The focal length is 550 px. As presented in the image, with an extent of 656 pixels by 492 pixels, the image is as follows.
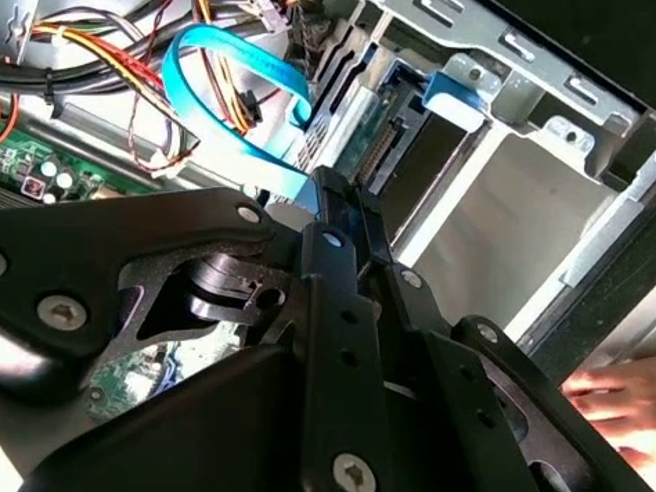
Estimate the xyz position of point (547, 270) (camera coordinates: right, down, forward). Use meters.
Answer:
(0.077, 0.009, 0.194)

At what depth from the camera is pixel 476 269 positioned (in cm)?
25.2

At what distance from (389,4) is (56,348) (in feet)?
0.35

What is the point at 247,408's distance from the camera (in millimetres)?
78

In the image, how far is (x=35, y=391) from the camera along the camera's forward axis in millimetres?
68

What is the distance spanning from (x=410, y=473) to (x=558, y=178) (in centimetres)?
16.8

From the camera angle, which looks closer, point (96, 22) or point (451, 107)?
point (451, 107)

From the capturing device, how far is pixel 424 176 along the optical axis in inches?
6.64

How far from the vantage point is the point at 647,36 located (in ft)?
0.44

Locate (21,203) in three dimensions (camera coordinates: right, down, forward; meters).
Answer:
(-0.168, -0.024, 0.291)

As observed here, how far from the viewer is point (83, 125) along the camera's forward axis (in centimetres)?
29.5

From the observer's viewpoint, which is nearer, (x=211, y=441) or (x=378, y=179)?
(x=211, y=441)

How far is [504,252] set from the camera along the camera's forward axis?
0.24 m

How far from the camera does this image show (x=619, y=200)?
0.16m

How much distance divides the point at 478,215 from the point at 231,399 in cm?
21.3

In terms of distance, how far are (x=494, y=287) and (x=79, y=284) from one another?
0.19m

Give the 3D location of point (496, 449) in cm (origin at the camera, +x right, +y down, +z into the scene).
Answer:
(2.5, 3.0, 8.1)

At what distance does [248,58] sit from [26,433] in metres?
0.15

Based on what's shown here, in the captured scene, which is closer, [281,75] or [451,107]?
[451,107]

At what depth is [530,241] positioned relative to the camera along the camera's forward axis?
219 mm

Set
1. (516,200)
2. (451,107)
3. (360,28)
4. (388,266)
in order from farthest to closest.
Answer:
(516,200)
(360,28)
(451,107)
(388,266)

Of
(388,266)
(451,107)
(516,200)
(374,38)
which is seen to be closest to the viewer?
(388,266)

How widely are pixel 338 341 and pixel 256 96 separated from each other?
22.4 centimetres
